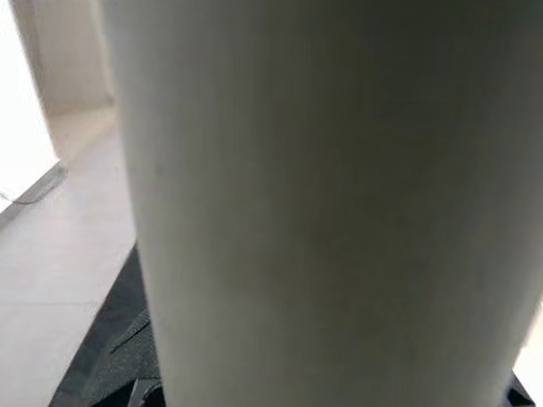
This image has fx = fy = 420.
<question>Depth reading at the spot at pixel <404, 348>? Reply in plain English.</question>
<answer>The depth of the spot at pixel <404, 348> is 4.9 cm.</answer>
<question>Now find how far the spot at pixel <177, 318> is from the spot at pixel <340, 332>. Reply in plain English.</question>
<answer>The 3D distance between the spot at pixel <340, 332> and the spot at pixel <177, 318> comes to 2.1 cm.</answer>
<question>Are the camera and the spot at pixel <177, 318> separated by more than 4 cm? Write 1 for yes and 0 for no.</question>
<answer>1</answer>
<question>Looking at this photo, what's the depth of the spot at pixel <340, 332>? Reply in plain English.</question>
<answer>The picture puts the spot at pixel <340, 332> at a depth of 4.8 cm.</answer>
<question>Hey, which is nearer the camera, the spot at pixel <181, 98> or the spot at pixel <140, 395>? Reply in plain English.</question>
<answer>Measured from the camera, the closer of the spot at pixel <181, 98> and the spot at pixel <140, 395> is the spot at pixel <181, 98>.</answer>
